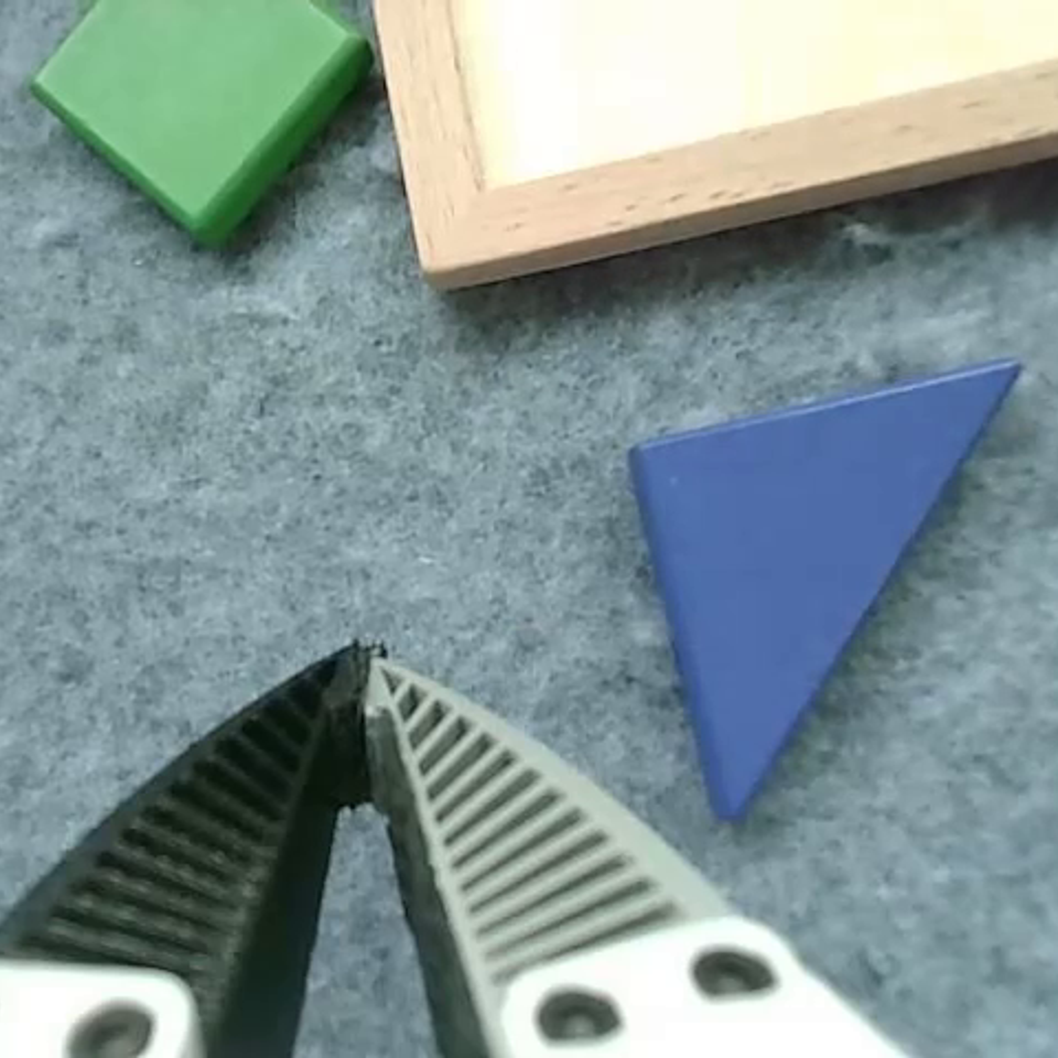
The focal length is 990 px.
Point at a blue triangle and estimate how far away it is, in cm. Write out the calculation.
Position in the image: (783, 516)
Endpoints: (640, 447), (875, 594)
Size in pixels = √((875 − 640)² + (594 − 447)²) = 277 px
True size ≈ 3.2 cm
Depth = focal length × true size / size in pixels = 990 × 3.2 / 277 = 11.4 cm
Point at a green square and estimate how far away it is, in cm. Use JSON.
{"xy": [201, 98], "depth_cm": 13.5}
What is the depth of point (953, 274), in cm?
12.6
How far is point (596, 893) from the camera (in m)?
0.08
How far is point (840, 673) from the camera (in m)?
0.12
